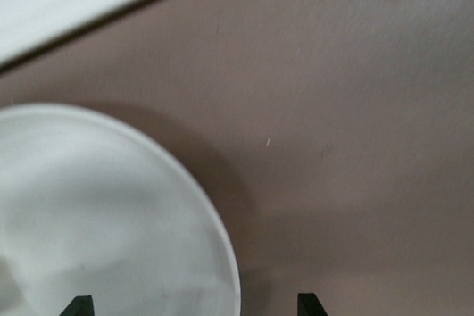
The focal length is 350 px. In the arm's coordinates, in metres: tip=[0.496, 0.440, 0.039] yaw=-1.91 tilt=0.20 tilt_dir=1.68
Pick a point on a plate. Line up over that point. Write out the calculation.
Plate: pixel (59, 203)
Going straight down, the gripper lands at: (208, 270)
Gap right in the image ≈ -0.093 m
Gap up in the image ≈ 0.033 m
Image right, in the arm's axes = (cos(yaw), sin(yaw)) = (cos(-1.91), sin(-1.91)) = (-0.333, -0.943)
Image up, in the arm's axes = (-sin(yaw), cos(yaw)) = (0.943, -0.333)
Move = gap right · image right + gap up · image up = -0.093 · (-0.333, -0.943) + 0.033 · (0.943, -0.333) = (0.062, 0.077) m
Goal = tip + move = (0.496, 0.440) + (0.062, 0.077) = (0.558, 0.517) m
Length of the move = √(0.062² + 0.077²) = 0.099 m
Lined up to begin with (within 0.02 m)? 0.099 ≥ 0.02, so no
